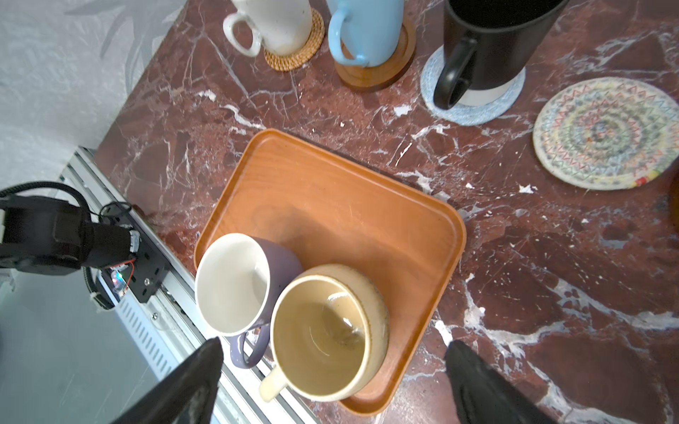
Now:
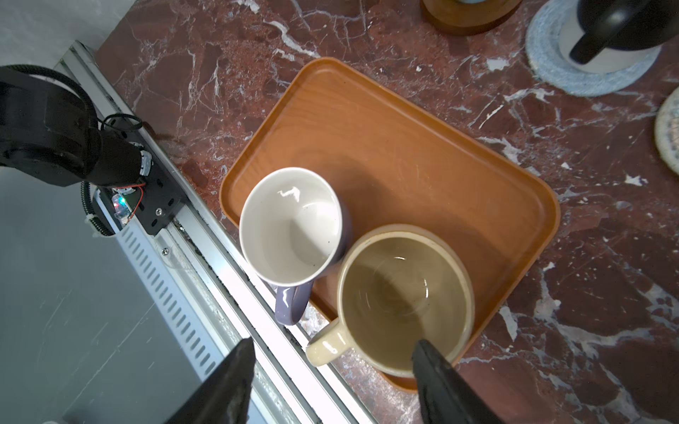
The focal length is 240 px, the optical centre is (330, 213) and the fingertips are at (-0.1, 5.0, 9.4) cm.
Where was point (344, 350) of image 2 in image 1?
[283, 386]
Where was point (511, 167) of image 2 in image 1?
[421, 195]
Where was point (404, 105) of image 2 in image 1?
[332, 157]
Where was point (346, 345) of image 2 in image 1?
[285, 380]
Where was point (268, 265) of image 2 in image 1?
[224, 318]
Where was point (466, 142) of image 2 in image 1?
[384, 180]
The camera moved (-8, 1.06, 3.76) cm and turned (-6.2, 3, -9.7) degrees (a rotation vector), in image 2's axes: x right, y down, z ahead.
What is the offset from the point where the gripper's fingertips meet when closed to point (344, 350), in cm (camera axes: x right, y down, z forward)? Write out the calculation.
Match in image 1: (283, 386)
Lens distortion: small
Corrected for the turn = (283, 386) rotated by (6.2, -3, 9.7) degrees = (248, 341)
Parallax in x = 248 - 344 = -96 px
Pixels from centre = 248 - 330 = -82 px
Depth = (focal length * move right - pixels from centre * move ahead) / parallax = (240 * (-8) - (-82) * 3.76) / (-96) = (-1920 - (-308.32)) / (-96) = -1611.68 / (-96) = 16.8 cm
Right of the camera: about 1.0 cm
Down from the camera: about 9.0 cm
Offset = (right, down, depth) - fingertips = (1.0, 9.0, 16.8) - (-0.1, 5.0, 9.4) = (1.1, 4.0, 7.4) cm
Between the fingers? no
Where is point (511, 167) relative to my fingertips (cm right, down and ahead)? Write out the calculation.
Match in image 1: (421, 195)
Lens distortion: small
Corrected for the turn = (421, 195) rotated by (6.2, -3, 9.7) degrees = (412, 184)
Parallax in x = 412 - 511 = -99 px
Pixels from centre = 412 - 330 = 82 px
Depth = (focal length * move right - pixels from centre * move ahead) / parallax = (240 * (-8) - 82 * 3.76) / (-99) = (-1920 - 308.32) / (-99) = -2228.32 / (-99) = 22.5 cm
Right of the camera: about 17.0 cm
Down from the camera: about -4.1 cm
Offset = (right, down, depth) - fingertips = (17.0, -4.1, 22.5) - (-0.1, 5.0, 9.4) = (17.1, -9.1, 13.1) cm
Between the fingers? no
